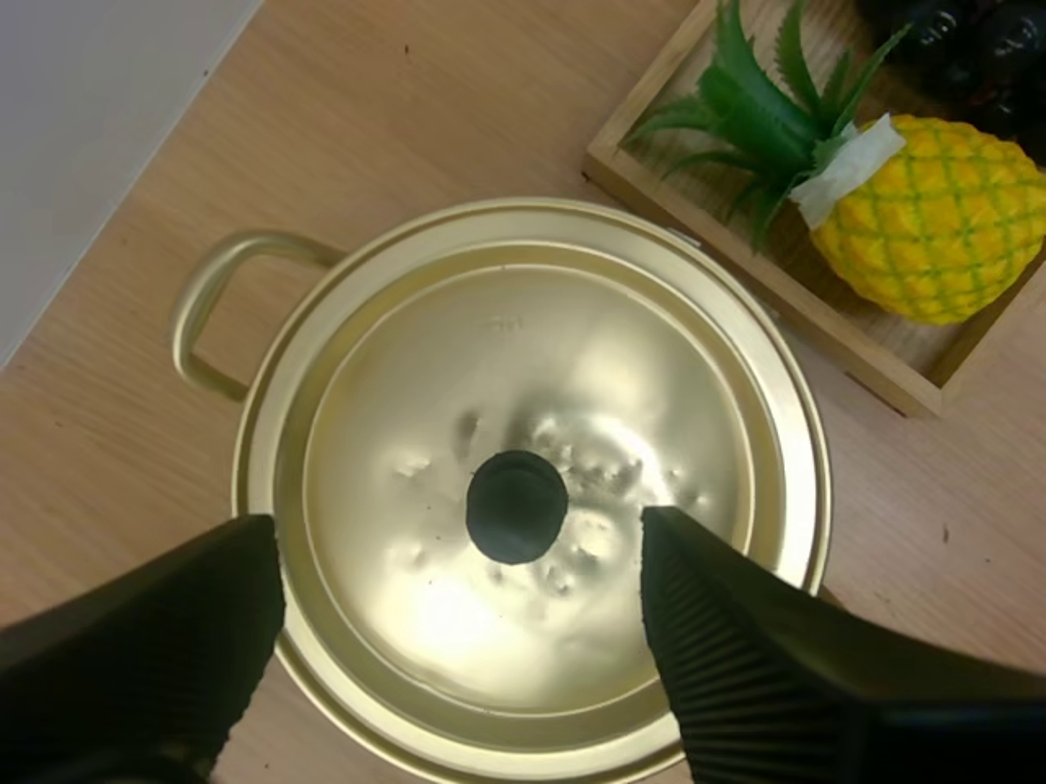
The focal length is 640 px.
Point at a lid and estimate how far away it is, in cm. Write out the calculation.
Pixel: (654, 407)
Endpoints: (333, 722), (710, 260)
Size in pixels = √((710 - 333)² + (722 - 260)²) = 596 px
Physical size ≈ 16.9 cm
Distance = focal length · physical size / size in pixels = 640 · 16.9 / 596 = 18.1 cm
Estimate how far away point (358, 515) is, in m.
0.19
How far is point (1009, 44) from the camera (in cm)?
19.0
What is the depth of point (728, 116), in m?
0.19
